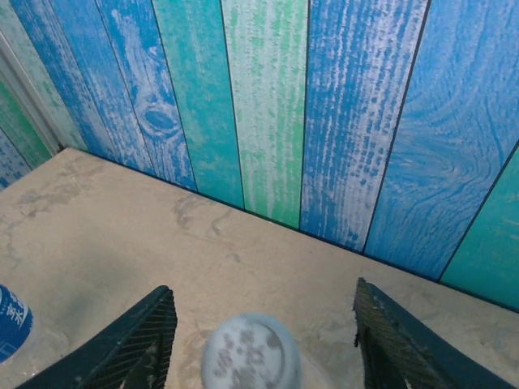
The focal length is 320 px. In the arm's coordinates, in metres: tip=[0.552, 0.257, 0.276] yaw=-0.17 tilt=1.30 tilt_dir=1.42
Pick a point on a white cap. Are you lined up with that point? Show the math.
White cap: pixel (251, 353)
Spot straight below the gripper: (265, 311)
Offset right in the picture ≈ -0.004 m
Offset up in the picture ≈ -0.013 m
Picture right, in the arm's axes = (cos(yaw), sin(yaw)) = (cos(-0.17), sin(-0.17)) = (0.986, -0.169)
Picture up, in the arm's axes = (-sin(yaw), cos(yaw)) = (0.169, 0.986)
Move = offset right * picture right + offset up * picture up = -0.004 * (0.986, -0.169) + (-0.013) * (0.169, 0.986) = (-0.006, -0.012) m
Target = tip + move = (0.552, 0.257) + (-0.006, -0.012) = (0.546, 0.245) m
Length of the move = sqrt((-0.006)^2 + (-0.012)^2) = 0.013 m
Lined up (within 0.02 m)? 0.013 < 0.02, so yes
